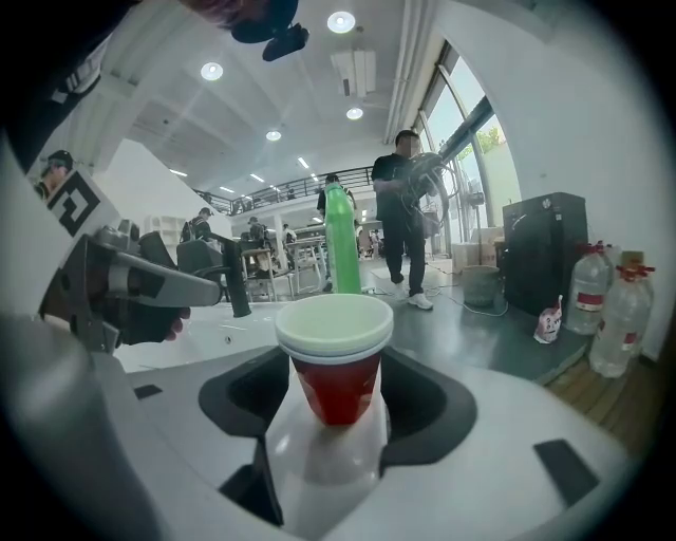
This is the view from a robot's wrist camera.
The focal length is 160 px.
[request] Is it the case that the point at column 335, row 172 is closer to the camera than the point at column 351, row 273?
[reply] no
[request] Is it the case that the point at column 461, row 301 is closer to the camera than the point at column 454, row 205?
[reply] yes
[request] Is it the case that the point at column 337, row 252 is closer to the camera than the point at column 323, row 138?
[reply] yes
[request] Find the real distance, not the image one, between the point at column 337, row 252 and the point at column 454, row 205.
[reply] The distance is about 4.10 meters.
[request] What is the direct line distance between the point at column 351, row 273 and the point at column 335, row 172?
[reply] I'd say 6.46 meters.
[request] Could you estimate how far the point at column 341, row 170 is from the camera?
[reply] Somewhere near 5.46 meters.
